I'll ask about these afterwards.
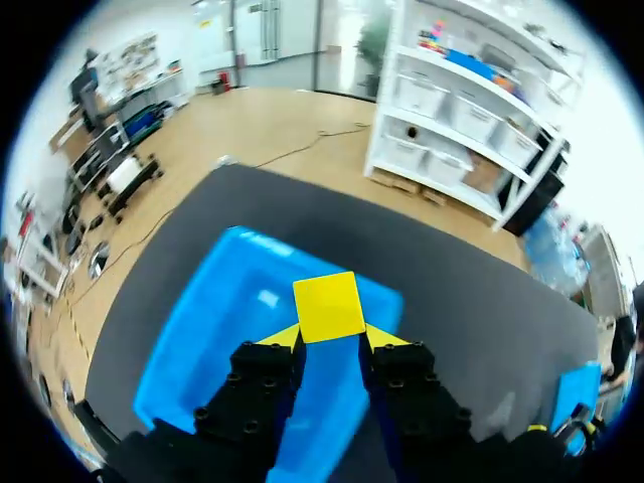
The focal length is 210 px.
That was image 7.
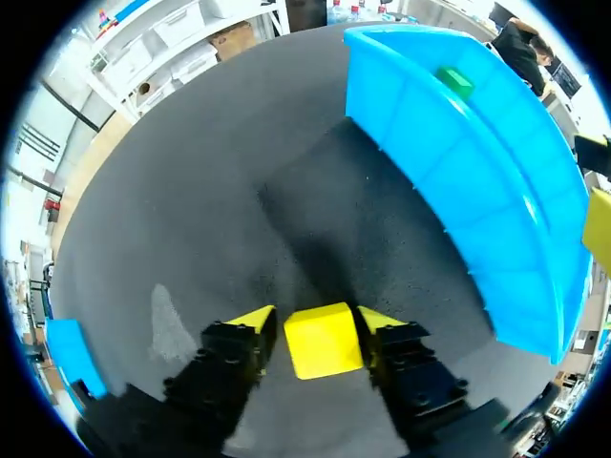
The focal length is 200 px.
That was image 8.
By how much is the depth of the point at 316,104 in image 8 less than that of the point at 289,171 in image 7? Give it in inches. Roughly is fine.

52 inches.

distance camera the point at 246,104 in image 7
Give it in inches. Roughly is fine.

~86 inches.

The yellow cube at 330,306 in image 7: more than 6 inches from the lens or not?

No.

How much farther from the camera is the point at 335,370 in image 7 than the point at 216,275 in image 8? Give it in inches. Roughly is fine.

3 inches.

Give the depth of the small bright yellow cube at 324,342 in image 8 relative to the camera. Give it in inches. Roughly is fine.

~3 inches.

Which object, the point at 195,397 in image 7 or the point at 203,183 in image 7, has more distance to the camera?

The point at 203,183 in image 7.

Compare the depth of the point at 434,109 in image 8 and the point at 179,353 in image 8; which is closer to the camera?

The point at 434,109 in image 8.

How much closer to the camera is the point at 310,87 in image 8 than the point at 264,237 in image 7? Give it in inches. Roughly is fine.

2 inches.

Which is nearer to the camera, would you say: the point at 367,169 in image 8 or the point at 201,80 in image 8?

The point at 367,169 in image 8.

